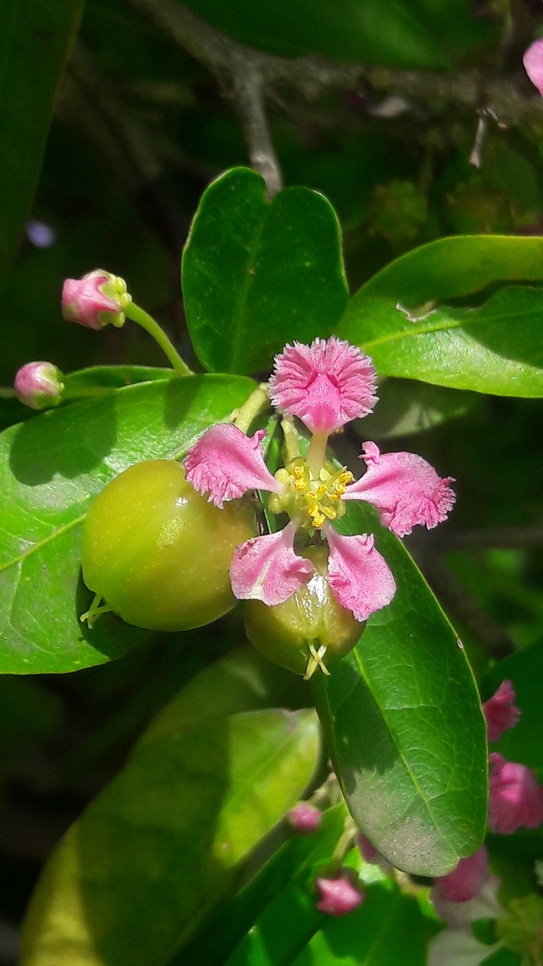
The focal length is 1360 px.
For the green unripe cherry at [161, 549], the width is 1.3 centimeters.
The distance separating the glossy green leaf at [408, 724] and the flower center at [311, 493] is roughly 1.9 centimeters.
